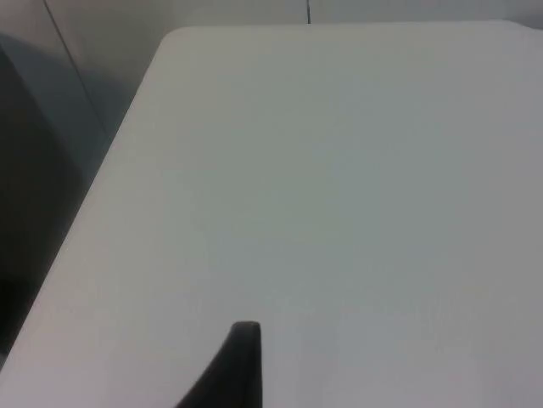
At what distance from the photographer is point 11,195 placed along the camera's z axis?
0.94m

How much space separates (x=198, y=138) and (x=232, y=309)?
231 mm

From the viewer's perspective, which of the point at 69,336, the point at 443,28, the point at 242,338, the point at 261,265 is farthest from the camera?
the point at 443,28

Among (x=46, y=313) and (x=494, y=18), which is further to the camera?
(x=494, y=18)

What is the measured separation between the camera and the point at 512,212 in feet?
1.61

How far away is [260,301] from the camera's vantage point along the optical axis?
1.446 ft

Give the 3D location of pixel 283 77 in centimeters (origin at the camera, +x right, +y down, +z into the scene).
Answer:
(1.1, -17.0, 65.5)

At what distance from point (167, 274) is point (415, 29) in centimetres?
48.0

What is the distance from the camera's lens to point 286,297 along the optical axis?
446 millimetres

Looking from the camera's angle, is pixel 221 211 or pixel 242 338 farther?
pixel 221 211

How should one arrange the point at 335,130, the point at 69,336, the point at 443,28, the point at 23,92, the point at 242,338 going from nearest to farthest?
1. the point at 242,338
2. the point at 69,336
3. the point at 335,130
4. the point at 443,28
5. the point at 23,92

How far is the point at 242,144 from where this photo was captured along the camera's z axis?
0.58 metres

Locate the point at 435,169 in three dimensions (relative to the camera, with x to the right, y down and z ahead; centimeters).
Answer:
(16.5, -4.5, 53.5)

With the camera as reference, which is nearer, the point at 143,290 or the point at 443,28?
the point at 143,290

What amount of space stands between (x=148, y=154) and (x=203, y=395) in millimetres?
514

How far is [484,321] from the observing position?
1.384 feet

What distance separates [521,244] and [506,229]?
19 millimetres

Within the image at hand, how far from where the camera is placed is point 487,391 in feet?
1.27

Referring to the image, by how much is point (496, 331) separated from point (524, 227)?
11.4 centimetres

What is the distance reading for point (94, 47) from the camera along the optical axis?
795mm

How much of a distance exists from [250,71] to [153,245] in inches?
11.50

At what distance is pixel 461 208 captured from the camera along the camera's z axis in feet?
1.63

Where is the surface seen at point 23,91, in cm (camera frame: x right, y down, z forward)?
(-41.7, -20.2, 87.2)
